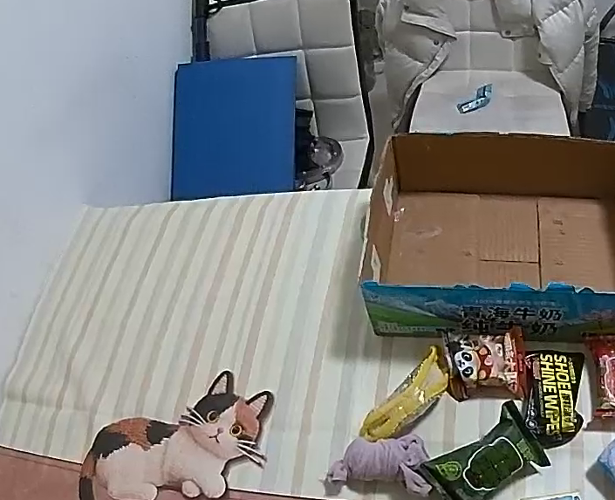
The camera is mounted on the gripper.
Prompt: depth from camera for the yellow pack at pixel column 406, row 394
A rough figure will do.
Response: 54 centimeters

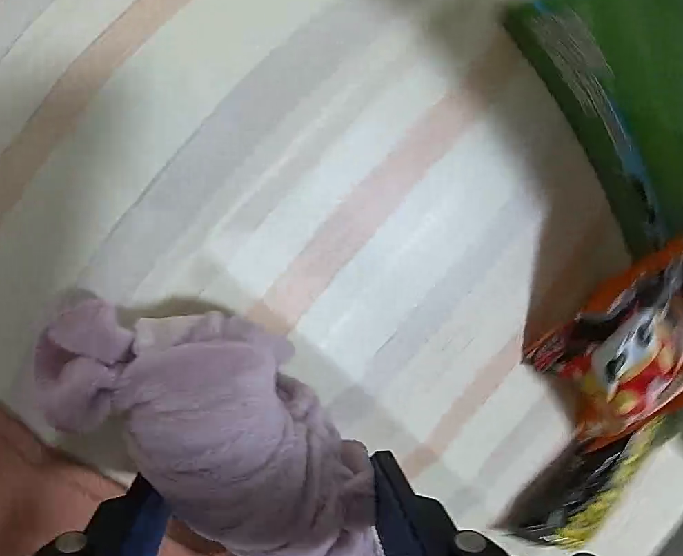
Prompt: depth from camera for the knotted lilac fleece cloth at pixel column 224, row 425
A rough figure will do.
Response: 8 centimeters

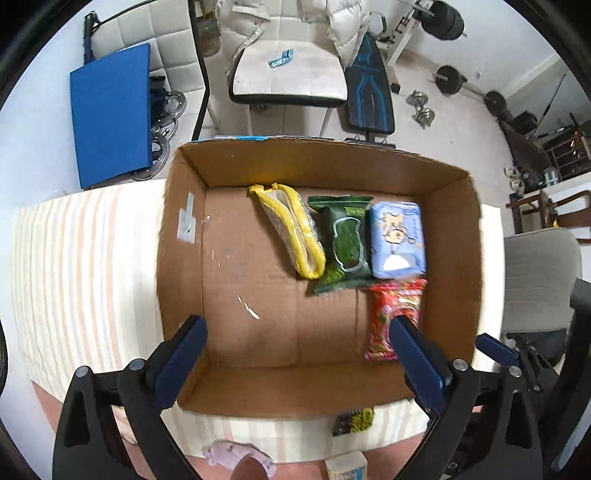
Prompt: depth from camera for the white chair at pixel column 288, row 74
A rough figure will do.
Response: 64 centimeters

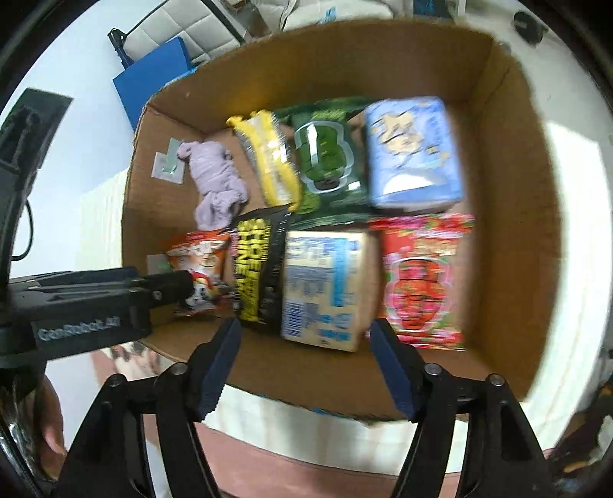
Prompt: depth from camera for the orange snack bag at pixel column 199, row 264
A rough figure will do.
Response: 22 centimeters

